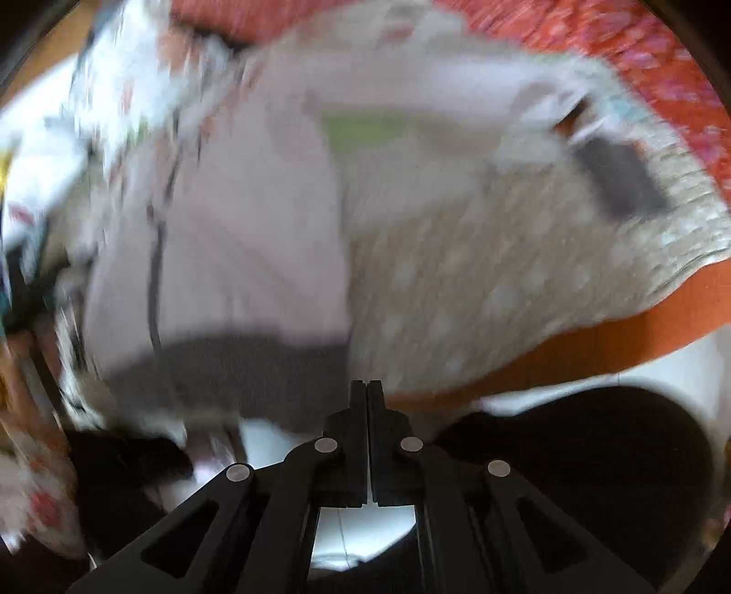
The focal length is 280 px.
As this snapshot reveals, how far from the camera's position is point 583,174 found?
0.427 feet

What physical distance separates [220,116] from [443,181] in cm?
30.7

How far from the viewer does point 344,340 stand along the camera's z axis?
15.7 cm

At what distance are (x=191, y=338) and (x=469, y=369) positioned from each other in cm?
20.0

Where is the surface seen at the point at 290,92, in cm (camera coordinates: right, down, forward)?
(-8.0, -24.9, 23.5)

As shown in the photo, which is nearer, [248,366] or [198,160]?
[248,366]

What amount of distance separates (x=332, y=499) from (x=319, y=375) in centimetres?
9.6

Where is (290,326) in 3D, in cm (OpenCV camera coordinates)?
(-4.4, 0.8, 17.0)

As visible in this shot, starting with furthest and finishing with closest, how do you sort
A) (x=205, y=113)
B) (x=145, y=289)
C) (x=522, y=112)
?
(x=205, y=113), (x=145, y=289), (x=522, y=112)

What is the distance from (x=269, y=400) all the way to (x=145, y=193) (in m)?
0.361

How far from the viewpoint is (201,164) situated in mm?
244

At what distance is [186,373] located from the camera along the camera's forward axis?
0.630ft

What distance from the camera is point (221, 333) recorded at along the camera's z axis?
186 millimetres

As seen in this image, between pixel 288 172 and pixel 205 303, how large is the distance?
121mm

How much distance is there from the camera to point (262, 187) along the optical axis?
202mm

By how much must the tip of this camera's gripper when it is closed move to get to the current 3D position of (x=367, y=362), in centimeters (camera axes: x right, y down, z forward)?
(0.2, -1.1, 2.2)

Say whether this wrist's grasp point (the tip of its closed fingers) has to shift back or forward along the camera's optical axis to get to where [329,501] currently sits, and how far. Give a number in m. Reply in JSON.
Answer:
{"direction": "back", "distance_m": 0.064}

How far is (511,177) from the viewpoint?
0.475 feet

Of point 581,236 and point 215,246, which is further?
point 215,246

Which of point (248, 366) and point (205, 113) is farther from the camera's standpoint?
point (205, 113)

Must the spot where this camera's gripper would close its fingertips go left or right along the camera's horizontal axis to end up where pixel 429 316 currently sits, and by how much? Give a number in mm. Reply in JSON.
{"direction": "right", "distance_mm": 35}

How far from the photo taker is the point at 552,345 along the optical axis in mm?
123

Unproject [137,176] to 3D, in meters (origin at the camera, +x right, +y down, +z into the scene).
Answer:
(-0.391, -0.241, 0.329)

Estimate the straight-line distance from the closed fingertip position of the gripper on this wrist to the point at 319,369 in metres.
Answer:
0.039

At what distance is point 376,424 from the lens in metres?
0.090

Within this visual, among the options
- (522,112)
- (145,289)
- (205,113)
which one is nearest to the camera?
(522,112)

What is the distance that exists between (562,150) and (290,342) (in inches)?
9.19
